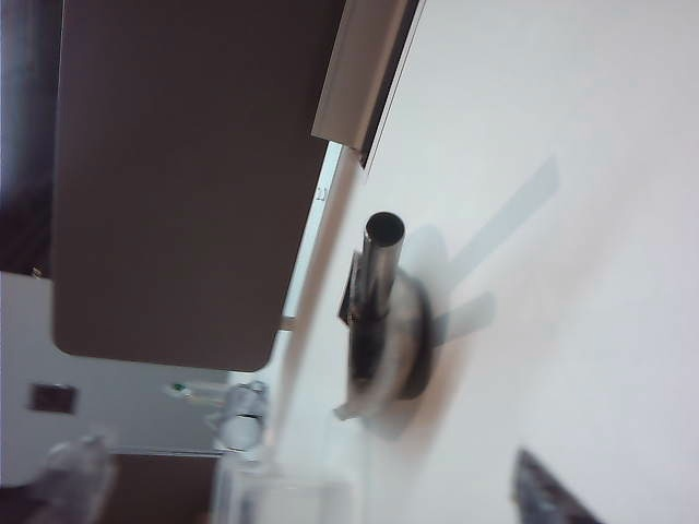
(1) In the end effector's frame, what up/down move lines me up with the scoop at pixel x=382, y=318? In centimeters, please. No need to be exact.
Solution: 11 centimeters down
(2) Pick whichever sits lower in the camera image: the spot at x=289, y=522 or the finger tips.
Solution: the spot at x=289, y=522
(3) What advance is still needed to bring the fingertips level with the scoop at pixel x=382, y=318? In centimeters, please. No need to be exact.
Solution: around 18 centimeters
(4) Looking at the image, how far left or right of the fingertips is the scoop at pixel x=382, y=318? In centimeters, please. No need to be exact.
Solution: 2 centimeters right
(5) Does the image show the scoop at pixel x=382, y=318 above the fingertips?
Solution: yes
